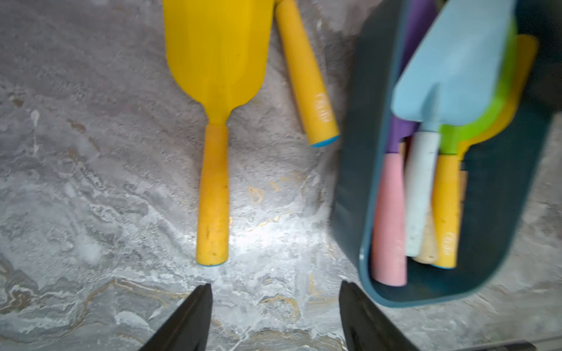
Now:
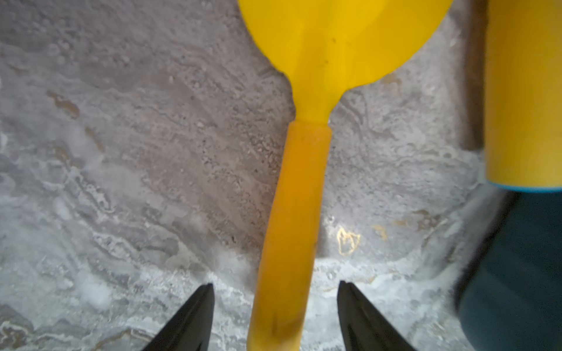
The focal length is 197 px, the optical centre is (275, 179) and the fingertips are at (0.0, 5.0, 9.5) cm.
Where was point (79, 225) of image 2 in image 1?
[80, 200]
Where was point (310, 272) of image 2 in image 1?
[227, 202]
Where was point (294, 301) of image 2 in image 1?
[217, 217]
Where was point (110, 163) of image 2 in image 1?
[103, 157]
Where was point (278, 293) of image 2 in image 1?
[207, 214]
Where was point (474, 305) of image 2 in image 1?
[336, 225]
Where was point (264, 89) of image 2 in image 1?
[191, 110]
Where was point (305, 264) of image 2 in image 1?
[221, 195]
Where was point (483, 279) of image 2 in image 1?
[335, 206]
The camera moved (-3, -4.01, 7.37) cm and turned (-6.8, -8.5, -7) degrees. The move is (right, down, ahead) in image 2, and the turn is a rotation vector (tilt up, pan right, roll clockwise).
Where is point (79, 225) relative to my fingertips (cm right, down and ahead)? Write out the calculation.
Same point in image 1: (80, 200)
Lens distortion: small
Without the rotation = (80, 200) rotated by (6.8, 8.5, 7) degrees = (131, 156)
Parallax in y = 156 - 225 = -69 px
Pixels from centre = 156 - 179 = -23 px
Depth = (focal length * move down - pixels from centre * move ahead) / parallax = (197 * (-4.01) - (-23) * 7.37) / (-69) = (-789.97 - (-169.51)) / (-69) = -620.46 / (-69) = 9.0 cm
Right of the camera = (x - centre x) * depth / focal length = (79 - 275) * 9.0 / 197 = -9.0 cm
Down from the camera = (y - centre y) * depth / focal length = (225 - 179) * 9.0 / 197 = 2.1 cm
Offset = (right, down, depth) - fingertips = (-9.0, 2.1, 9.0) - (0.0, 5.0, 9.5) = (-9.0, -2.9, -0.5) cm
If I closed now, would that point be between the fingertips? no
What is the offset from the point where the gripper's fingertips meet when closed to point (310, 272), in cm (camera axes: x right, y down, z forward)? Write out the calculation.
Same point in image 1: (227, 202)
Lens distortion: small
Without the rotation = (227, 202) rotated by (6.8, 8.5, 7) degrees = (256, 174)
Parallax in y = 174 - 272 = -98 px
Pixels from centre = 174 - 179 = -5 px
Depth = (focal length * move down - pixels from centre * move ahead) / parallax = (197 * (-4.01) - (-5) * 7.37) / (-98) = (-789.97 - (-36.85)) / (-98) = -753.12 / (-98) = 7.7 cm
Right of the camera: about 1.4 cm
Down from the camera: about 3.4 cm
Offset = (right, down, depth) - fingertips = (1.4, 3.4, 7.7) - (0.0, 5.0, 9.5) = (1.4, -1.6, -1.8) cm
If I closed now, would that point be between the fingertips? no
